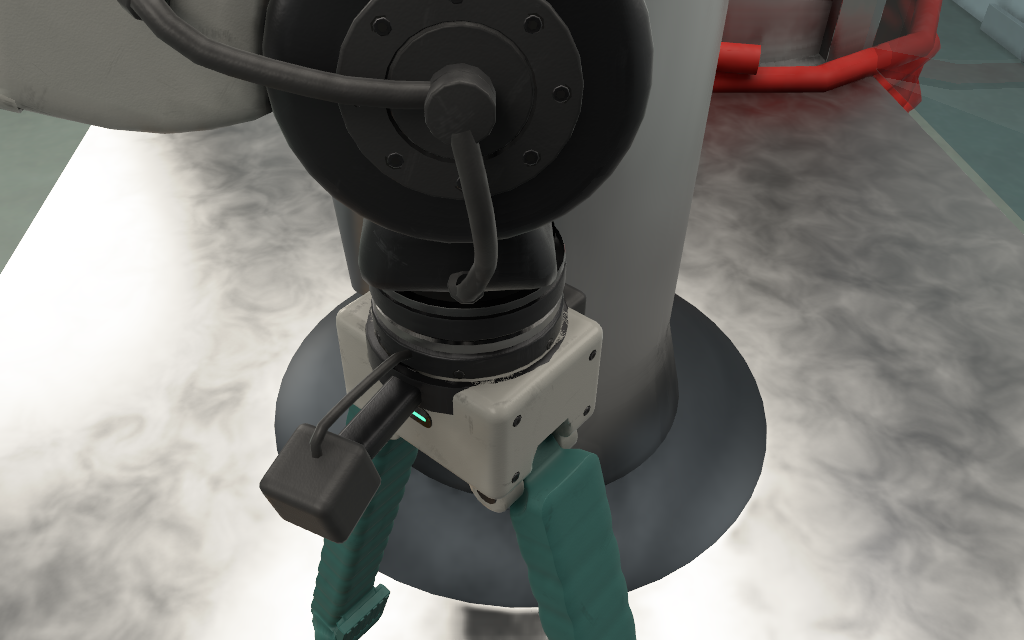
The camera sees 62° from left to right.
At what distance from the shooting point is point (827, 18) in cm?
134.9

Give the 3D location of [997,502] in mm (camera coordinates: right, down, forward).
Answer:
(395, 148, 696)

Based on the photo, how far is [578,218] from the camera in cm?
52.2

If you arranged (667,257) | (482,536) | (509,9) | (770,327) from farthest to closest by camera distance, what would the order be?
(770,327) → (482,536) → (667,257) → (509,9)

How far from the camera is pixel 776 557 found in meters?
0.651

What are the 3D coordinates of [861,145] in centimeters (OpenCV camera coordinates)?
(47.1, -23.5, 115.3)

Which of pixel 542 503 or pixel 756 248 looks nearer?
pixel 542 503

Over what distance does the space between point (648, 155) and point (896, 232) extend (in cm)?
60.3

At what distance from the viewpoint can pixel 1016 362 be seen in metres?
0.826

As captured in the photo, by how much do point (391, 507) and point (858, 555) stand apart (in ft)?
1.337

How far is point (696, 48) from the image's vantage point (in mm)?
491

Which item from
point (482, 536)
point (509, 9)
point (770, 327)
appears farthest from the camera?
point (770, 327)

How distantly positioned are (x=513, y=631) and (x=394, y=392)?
1.273 ft

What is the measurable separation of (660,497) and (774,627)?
12.2 centimetres

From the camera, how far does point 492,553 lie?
2.065 feet

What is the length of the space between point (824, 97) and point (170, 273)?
939 mm

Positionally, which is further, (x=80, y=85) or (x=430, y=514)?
(x=430, y=514)

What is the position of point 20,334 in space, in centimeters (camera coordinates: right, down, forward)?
(-47.4, 1.4, 82.5)

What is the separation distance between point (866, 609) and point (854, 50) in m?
1.013

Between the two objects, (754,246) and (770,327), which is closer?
(770,327)

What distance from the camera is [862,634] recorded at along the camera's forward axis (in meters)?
0.604

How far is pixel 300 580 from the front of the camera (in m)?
0.627

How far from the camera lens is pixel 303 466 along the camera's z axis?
0.791 ft
